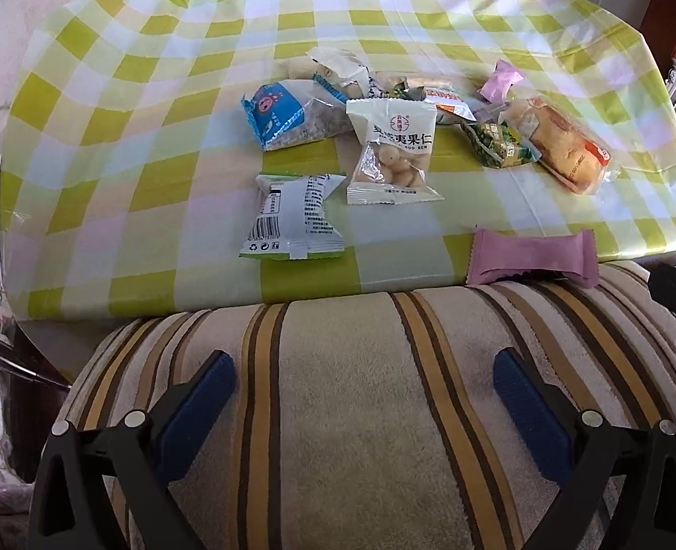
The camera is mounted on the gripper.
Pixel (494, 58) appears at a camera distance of 329 millimeters.
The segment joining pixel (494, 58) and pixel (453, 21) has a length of 122 millimeters.
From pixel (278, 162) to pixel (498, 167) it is 175 millimeters.
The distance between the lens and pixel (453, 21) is 365 millimeters.
